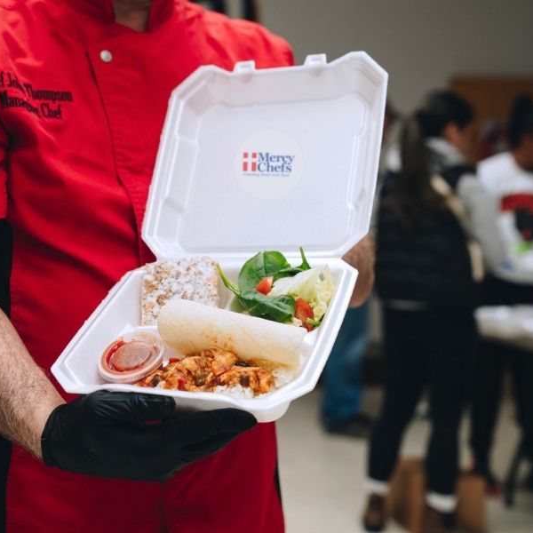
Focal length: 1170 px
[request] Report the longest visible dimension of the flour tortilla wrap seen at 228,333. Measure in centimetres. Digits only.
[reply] 13.4
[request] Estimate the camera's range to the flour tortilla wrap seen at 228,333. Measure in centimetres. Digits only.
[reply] 107.9
